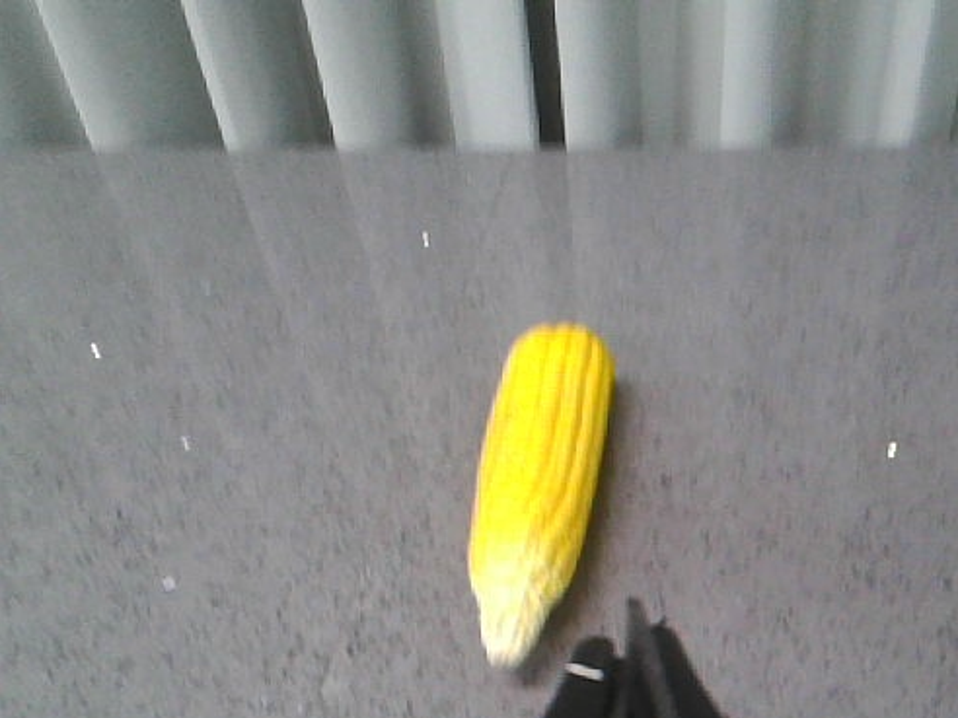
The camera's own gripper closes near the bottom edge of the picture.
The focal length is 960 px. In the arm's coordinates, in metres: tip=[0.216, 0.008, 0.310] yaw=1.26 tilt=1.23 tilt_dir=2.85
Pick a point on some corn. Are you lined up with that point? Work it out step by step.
Corn: pixel (552, 399)
Where the gripper would land if lowered vertically: below the image
Gap right in the image: about -0.039 m
Gap up in the image: about 0.256 m
Image right, in the arm's axes = (cos(yaw), sin(yaw)) = (cos(1.26), sin(1.26)) = (0.306, 0.952)
Image up, in the arm's axes = (-sin(yaw), cos(yaw)) = (-0.952, 0.306)
Move = gap right * image right + gap up * image up = -0.039 * (0.306, 0.952) + 0.256 * (-0.952, 0.306) = (-0.256, 0.041) m
Target = tip + move = (0.216, 0.008) + (-0.256, 0.041) = (-0.040, 0.049) m
Length of the move = sqrt((-0.256)^2 + 0.041^2) = 0.259 m
Lined up (within 0.02 m)? 0.259 >= 0.02, so no
